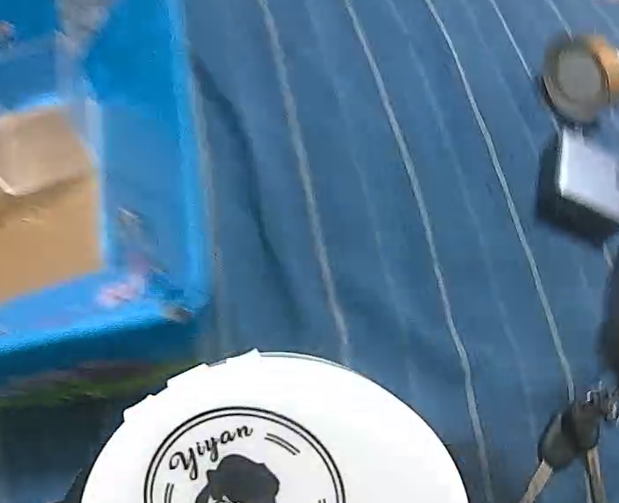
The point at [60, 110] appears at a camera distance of 32.2 cm.
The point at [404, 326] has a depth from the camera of 29.2 cm.
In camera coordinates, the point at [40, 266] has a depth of 28.1 cm.
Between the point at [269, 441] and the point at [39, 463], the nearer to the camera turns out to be the point at [269, 441].
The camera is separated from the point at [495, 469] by 26.5 cm.
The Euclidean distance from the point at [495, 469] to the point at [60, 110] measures 34.4 cm.
